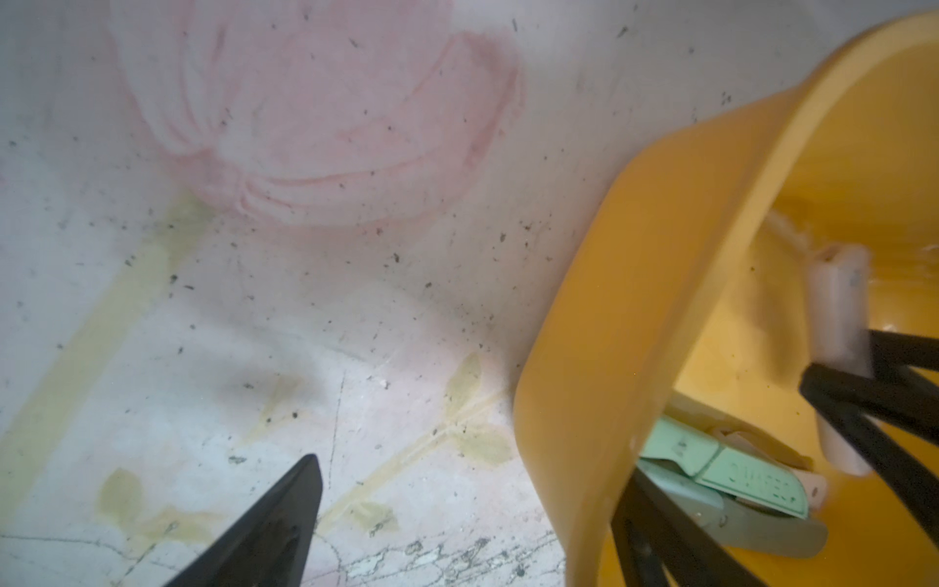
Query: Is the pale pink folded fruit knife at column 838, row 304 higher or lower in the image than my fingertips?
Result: The pale pink folded fruit knife at column 838, row 304 is higher in the image.
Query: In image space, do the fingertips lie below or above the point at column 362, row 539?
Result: In the image, the fingertips are above the point at column 362, row 539.
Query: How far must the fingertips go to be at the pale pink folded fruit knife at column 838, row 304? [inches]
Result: 6.2 inches in a straight line.
